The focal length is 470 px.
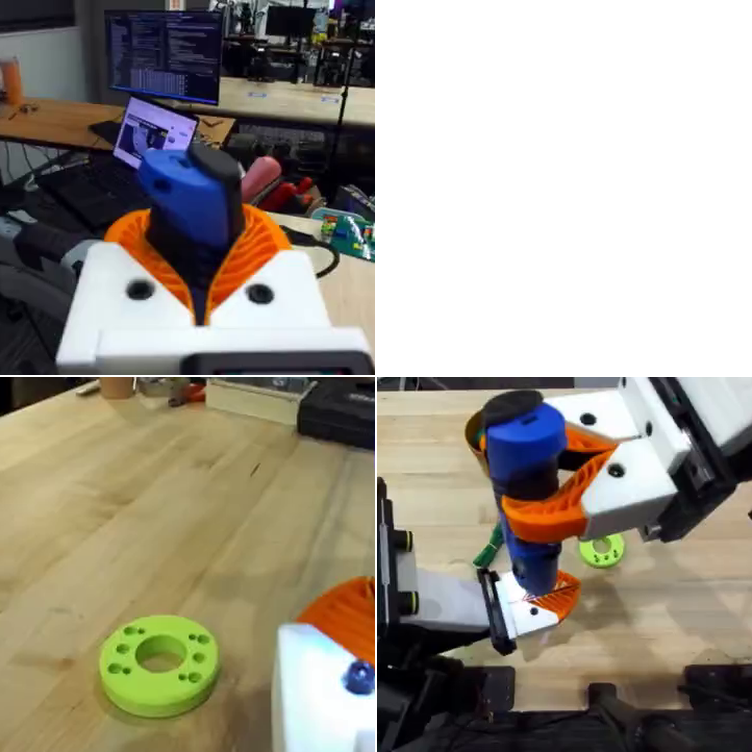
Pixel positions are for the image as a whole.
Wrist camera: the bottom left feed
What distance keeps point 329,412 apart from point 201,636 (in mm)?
498

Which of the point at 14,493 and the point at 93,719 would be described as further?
the point at 14,493

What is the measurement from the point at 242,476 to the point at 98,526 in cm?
21.0

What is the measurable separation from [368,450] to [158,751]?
0.57 m

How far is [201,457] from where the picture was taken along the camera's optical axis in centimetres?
66.6

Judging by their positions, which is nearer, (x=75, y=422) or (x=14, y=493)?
(x=14, y=493)

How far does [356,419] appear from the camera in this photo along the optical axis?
27.12 inches

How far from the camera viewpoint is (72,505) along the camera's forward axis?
1.818 feet

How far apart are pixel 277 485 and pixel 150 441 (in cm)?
21.3

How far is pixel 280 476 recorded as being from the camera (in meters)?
0.62

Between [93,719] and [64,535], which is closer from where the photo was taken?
[93,719]

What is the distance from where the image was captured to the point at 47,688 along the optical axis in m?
0.35

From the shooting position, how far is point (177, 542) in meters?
0.50

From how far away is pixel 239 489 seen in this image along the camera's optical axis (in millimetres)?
594

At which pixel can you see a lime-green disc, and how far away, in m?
(160,665), 0.369 m

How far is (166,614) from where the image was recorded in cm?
40.5

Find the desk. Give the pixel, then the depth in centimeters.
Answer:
(42, 522), 52.4 centimeters

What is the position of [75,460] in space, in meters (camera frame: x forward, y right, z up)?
(0.645, -0.145, 0.136)

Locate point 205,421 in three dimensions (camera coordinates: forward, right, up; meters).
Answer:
(0.776, 0.030, 0.236)
